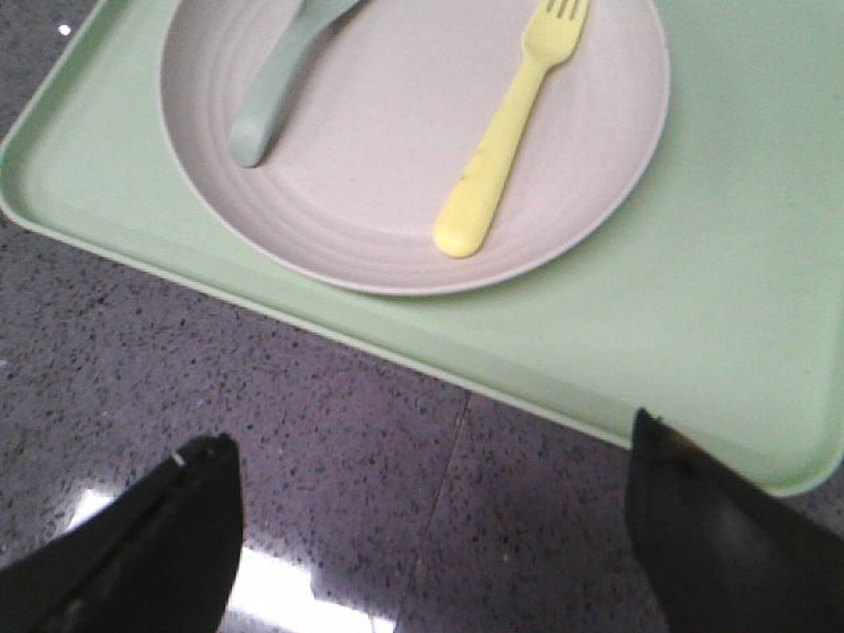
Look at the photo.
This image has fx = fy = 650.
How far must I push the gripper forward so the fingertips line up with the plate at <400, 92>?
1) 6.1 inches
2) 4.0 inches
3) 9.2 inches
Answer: 3
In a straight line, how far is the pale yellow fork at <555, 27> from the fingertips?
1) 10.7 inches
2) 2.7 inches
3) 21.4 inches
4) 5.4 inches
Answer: 1
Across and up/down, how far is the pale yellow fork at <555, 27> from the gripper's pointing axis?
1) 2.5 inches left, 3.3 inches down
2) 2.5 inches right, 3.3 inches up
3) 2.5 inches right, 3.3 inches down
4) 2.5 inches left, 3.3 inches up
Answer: 2
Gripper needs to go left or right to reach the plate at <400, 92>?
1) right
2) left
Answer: 2
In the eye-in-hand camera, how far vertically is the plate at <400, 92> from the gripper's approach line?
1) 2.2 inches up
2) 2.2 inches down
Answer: 1
